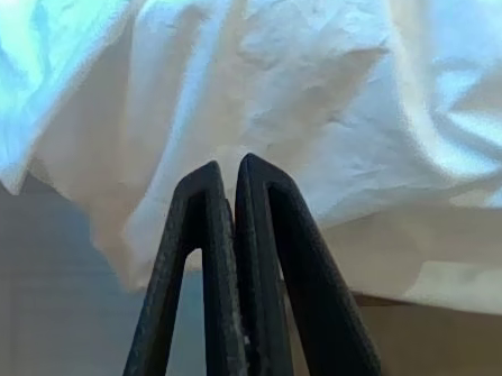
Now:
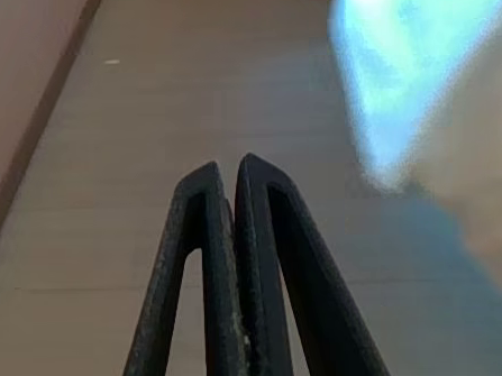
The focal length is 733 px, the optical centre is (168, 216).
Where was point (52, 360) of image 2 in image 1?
out of view
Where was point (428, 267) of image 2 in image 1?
[95, 261]
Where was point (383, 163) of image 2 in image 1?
[7, 163]
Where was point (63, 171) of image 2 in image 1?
out of view
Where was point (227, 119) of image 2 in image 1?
out of view
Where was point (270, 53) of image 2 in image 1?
out of view
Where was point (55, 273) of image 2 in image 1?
out of view
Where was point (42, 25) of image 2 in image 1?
out of view
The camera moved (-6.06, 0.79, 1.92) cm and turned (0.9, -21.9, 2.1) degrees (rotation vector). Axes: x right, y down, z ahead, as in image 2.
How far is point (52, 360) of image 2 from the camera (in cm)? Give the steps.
Same point in image 1: out of view, so can't triangulate
Estimated depth ≈ 102.5 cm
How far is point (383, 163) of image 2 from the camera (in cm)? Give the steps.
Same point in image 1: (7, 163)
Lens distortion: small
Without the rotation = (7, 163) rotated by (-0.9, 21.9, -2.1) degrees = (289, 176)
Shift in x = 289 - 383 = -94 px
Pixels from centre = 289 - 168 = 121 px
Depth = (focal length · move right - pixels from centre · move ahead) / shift = (733 · (-6.06) - 121 · 1.92) / (-94) = (-4441.98 - 232.32) / (-94) = -4674.3 / (-94) = 49.7 cm
